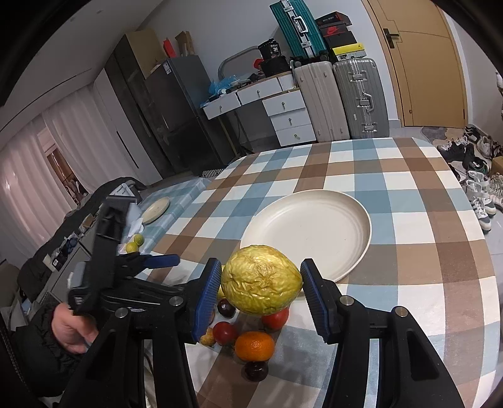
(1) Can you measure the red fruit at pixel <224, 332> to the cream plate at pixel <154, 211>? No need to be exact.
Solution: 86 centimetres
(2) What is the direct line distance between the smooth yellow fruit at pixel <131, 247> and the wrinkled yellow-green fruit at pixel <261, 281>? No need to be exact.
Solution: 75 centimetres
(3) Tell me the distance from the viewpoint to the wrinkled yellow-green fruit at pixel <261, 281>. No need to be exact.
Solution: 10 centimetres
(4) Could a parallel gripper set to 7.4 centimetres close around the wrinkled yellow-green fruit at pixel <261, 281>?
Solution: yep
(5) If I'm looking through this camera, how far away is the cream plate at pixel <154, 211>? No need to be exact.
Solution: 87 centimetres
